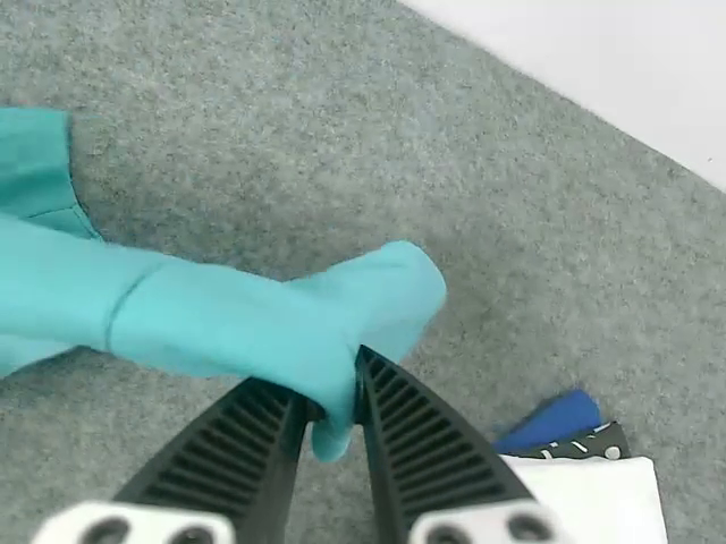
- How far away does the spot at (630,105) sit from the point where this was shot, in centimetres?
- Close to 43.0 cm.
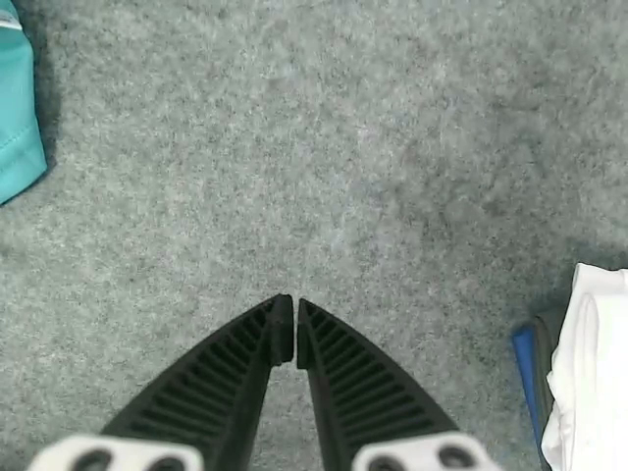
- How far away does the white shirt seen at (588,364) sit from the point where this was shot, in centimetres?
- Close to 19.6 cm.
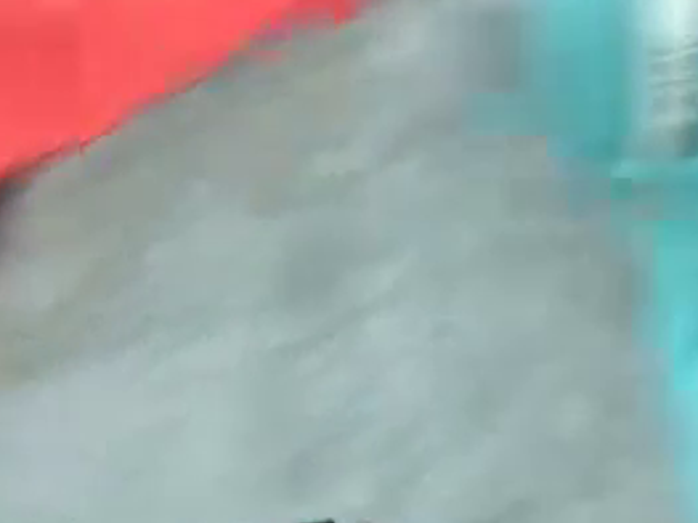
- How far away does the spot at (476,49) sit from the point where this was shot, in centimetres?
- Close to 24.1 cm.
